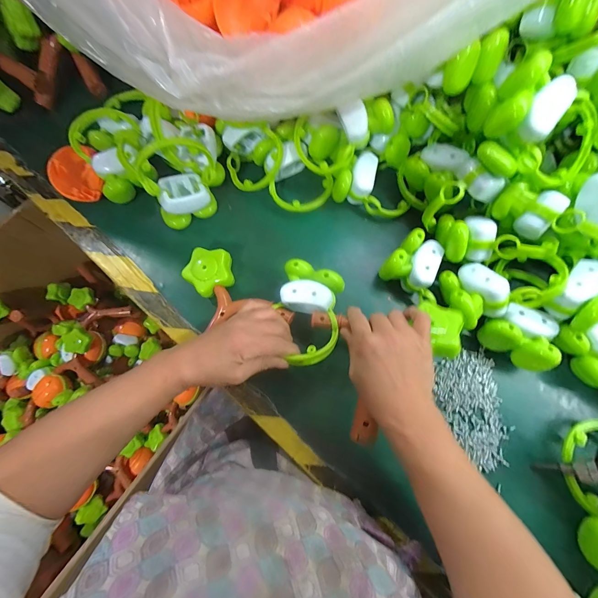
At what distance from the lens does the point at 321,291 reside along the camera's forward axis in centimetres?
36.5

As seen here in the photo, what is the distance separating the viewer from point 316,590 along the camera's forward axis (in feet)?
0.62

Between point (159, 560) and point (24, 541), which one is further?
point (24, 541)

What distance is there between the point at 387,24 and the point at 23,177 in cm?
61.9

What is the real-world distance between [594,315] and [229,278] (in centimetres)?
43.0

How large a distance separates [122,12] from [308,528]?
1.485 feet

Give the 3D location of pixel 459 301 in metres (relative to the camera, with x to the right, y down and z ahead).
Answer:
(0.191, 0.004, 0.344)

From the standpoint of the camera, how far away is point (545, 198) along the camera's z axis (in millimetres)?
332

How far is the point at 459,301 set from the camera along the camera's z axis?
34.4 centimetres

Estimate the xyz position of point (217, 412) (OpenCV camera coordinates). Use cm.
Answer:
(-13.3, 18.5, 46.9)

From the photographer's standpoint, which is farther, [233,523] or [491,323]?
[491,323]

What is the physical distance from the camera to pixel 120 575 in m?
0.18

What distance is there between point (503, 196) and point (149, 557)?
48.0 centimetres

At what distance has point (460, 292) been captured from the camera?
1.133 ft

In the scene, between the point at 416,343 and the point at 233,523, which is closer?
the point at 233,523

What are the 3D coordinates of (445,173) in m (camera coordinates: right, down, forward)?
(0.200, -0.171, 0.393)

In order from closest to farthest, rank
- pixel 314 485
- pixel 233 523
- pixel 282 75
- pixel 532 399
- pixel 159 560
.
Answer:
1. pixel 159 560
2. pixel 233 523
3. pixel 282 75
4. pixel 314 485
5. pixel 532 399

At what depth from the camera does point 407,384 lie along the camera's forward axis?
27.0cm

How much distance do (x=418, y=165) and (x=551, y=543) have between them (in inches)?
18.83

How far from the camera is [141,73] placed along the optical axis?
27.3cm

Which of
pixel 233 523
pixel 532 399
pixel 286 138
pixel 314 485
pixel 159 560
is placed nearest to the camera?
pixel 159 560

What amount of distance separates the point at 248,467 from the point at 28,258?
997 millimetres

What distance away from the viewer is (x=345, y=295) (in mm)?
433
